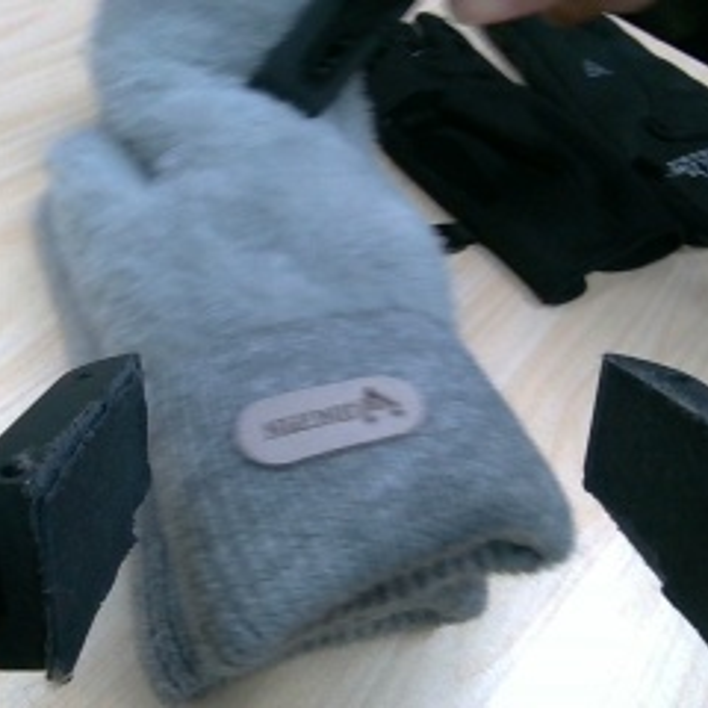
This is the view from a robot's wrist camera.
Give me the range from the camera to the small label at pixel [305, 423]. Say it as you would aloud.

five inches

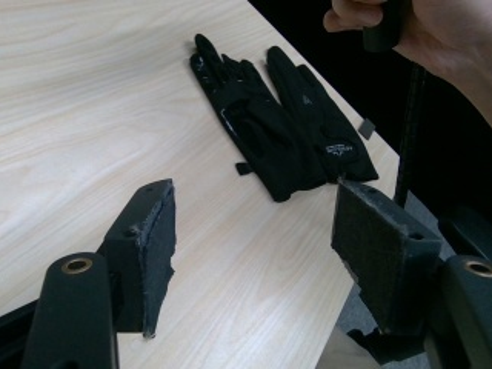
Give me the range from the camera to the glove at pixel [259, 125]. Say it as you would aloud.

fourteen inches

